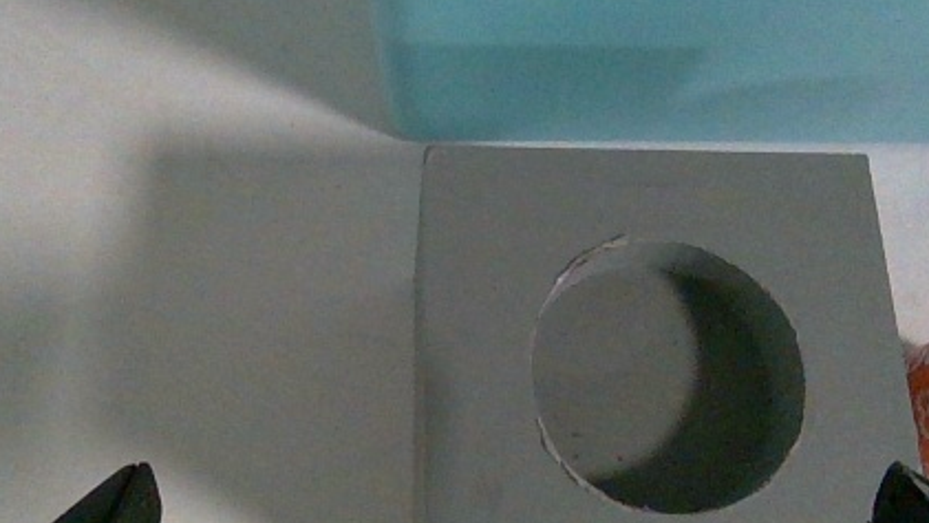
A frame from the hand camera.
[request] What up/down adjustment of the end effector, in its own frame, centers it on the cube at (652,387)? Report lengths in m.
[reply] Down 0.032 m
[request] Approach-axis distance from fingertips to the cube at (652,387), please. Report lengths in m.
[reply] Approx. 0.060 m
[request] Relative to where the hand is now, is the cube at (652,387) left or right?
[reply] Right
